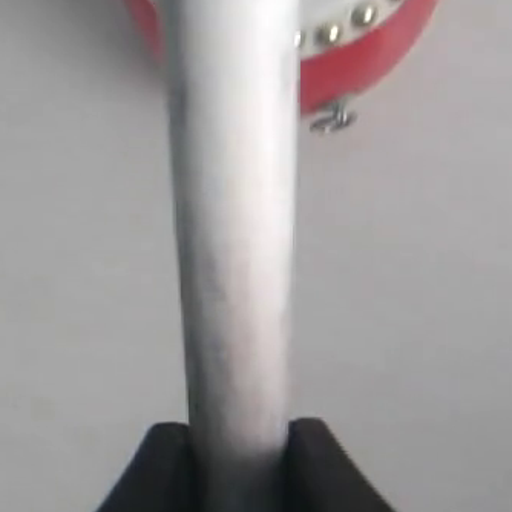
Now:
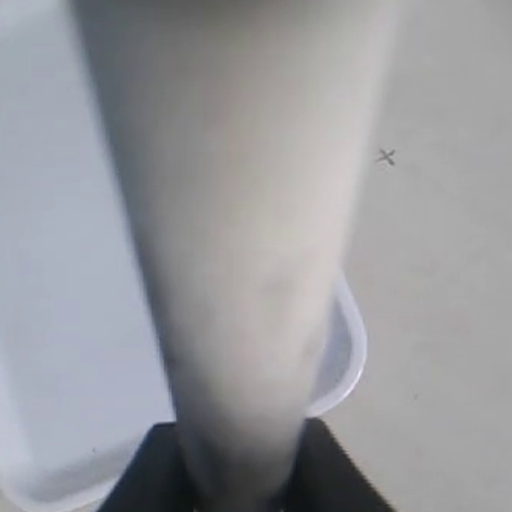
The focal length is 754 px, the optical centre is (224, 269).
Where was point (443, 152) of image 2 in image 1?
out of view
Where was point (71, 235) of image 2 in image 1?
out of view
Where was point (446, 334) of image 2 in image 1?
[26, 298]
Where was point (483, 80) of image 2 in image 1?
out of view
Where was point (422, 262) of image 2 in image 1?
out of view
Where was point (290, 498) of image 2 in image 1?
on the gripper
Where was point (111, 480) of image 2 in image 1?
out of view
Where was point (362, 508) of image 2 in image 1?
on the gripper
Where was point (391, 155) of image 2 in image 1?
out of view
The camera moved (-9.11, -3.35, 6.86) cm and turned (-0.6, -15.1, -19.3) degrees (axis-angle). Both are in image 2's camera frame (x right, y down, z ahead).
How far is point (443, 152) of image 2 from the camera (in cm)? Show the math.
Match in image 1: out of view, so can't triangulate
Depth: about 33.0 cm
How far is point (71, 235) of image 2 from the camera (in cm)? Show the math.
Match in image 1: out of view, so can't triangulate
Depth: about 38.2 cm
